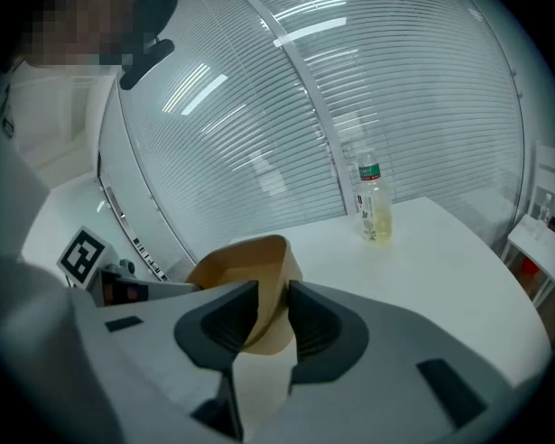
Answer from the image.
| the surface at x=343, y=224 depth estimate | 395 mm. |
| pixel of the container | x=251, y=260 |
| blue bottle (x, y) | Not visible. |
